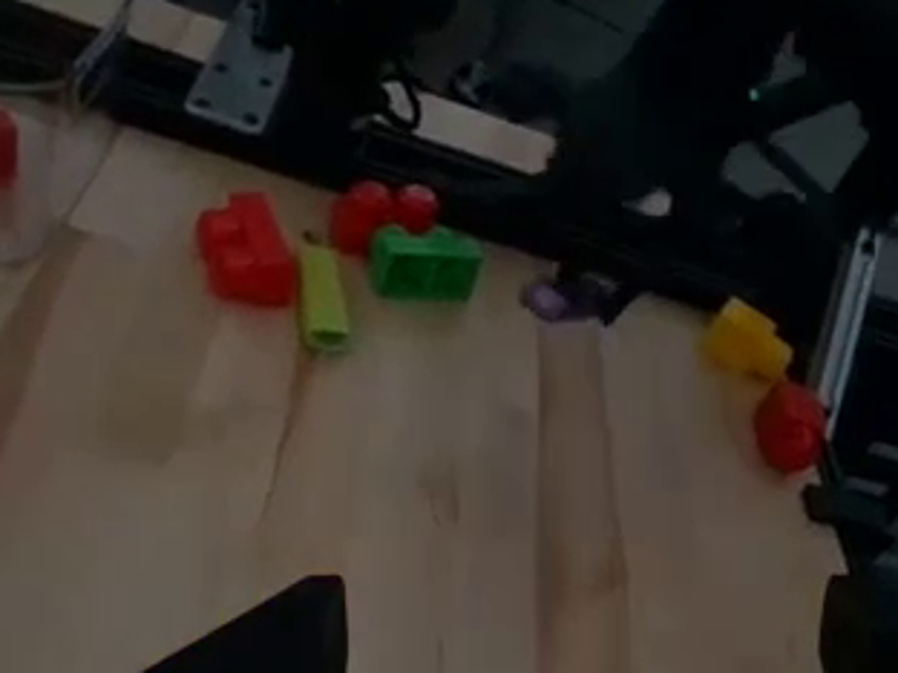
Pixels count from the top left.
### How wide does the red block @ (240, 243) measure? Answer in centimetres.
around 4.4 centimetres

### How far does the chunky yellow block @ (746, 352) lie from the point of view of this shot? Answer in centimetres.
around 64.2 centimetres

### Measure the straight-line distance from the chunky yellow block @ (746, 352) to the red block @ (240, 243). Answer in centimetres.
around 34.0 centimetres

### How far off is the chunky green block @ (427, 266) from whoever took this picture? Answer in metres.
around 0.560 metres

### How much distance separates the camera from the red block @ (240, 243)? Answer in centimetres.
around 51.1 centimetres

